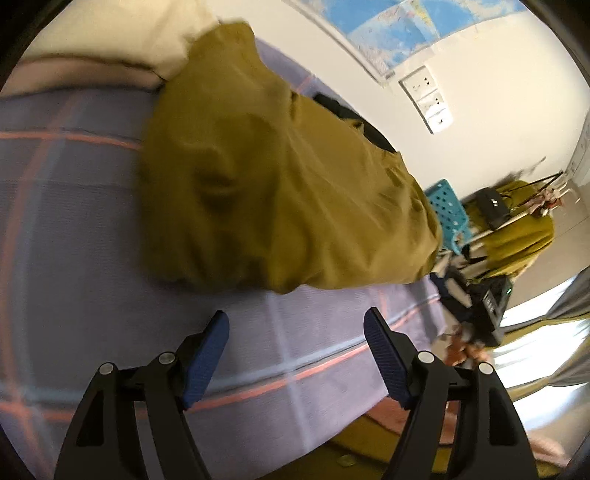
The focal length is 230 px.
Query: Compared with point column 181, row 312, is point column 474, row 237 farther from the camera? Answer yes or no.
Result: Yes.
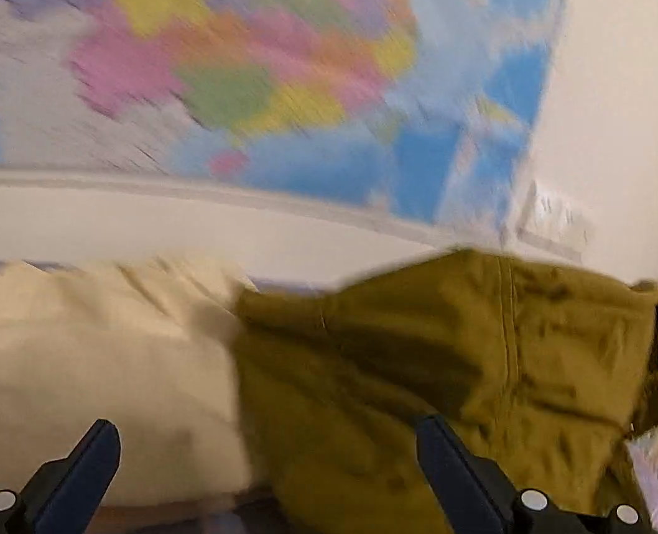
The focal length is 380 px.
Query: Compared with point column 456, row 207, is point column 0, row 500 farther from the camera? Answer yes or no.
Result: No.
